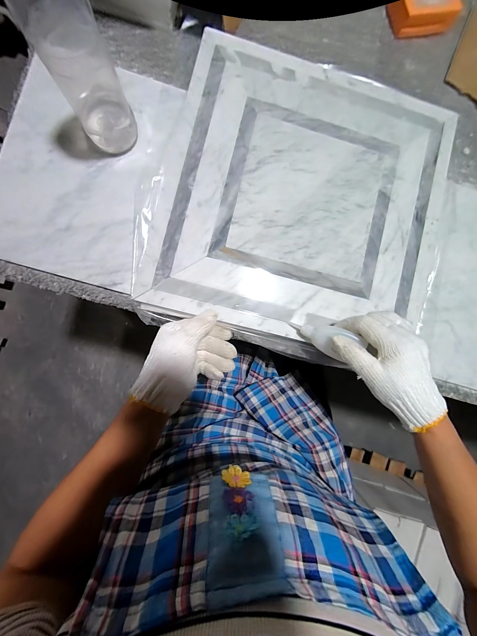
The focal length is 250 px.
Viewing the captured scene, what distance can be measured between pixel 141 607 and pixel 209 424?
254 mm

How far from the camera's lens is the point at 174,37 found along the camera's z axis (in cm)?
37.3

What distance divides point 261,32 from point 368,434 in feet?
4.50

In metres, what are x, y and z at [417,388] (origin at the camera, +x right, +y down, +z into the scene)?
(0.190, 0.075, 0.263)

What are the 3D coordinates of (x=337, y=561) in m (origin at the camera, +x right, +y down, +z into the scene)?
(0.068, 0.169, 0.172)

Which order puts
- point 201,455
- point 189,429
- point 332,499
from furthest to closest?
point 189,429
point 201,455
point 332,499

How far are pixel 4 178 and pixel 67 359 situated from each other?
0.97m

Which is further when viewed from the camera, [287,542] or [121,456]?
[121,456]

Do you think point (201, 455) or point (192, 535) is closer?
point (192, 535)

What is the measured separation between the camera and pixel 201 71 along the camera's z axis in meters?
0.35

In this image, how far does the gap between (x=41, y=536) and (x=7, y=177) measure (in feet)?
1.40

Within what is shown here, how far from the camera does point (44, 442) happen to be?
107.0cm

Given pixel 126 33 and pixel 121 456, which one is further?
pixel 126 33

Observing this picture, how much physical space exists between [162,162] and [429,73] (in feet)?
1.56

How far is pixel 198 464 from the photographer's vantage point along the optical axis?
329 millimetres

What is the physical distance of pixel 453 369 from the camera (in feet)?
1.25

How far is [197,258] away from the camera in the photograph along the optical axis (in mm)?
337

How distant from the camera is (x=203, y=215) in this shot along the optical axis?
341 mm

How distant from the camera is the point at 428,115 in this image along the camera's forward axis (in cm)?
38.7

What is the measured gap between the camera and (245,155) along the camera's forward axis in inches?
13.80

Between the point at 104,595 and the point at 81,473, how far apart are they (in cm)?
13.2

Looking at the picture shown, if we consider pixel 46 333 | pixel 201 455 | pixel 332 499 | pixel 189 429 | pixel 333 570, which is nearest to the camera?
pixel 333 570

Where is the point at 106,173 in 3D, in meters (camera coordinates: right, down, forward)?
(-0.184, -0.201, 0.346)
